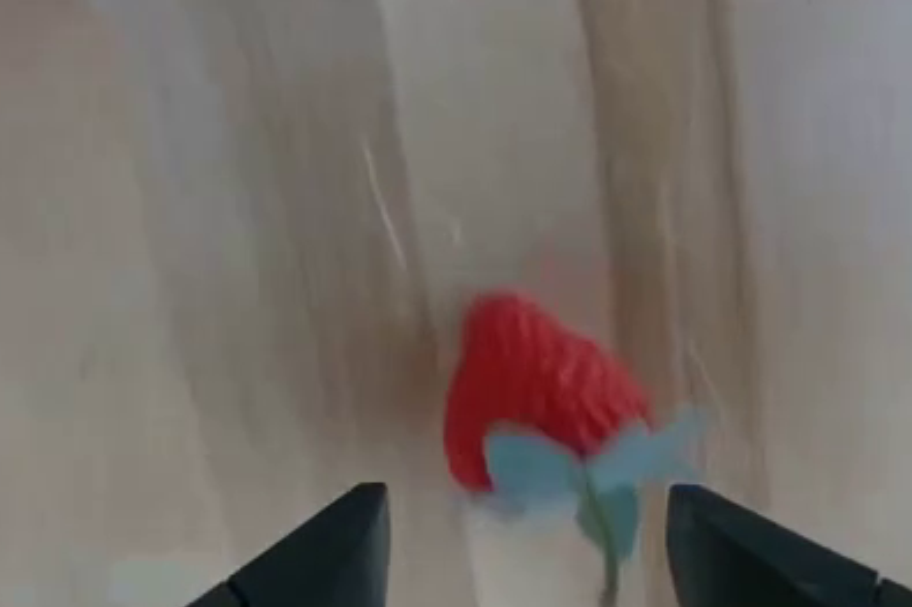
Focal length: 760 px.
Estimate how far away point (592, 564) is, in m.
0.143
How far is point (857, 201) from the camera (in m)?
0.127
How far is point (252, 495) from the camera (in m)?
0.135
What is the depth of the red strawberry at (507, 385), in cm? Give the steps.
Actual size ≈ 2.9 cm
Edge pixels: (446, 406), (605, 352)
Size in the image = √((605 - 446)² + (406 - 352)²) = 168 px
Depth = focal length · actual size / size in the image = 760 · 2.9 / 168 = 13.1 cm
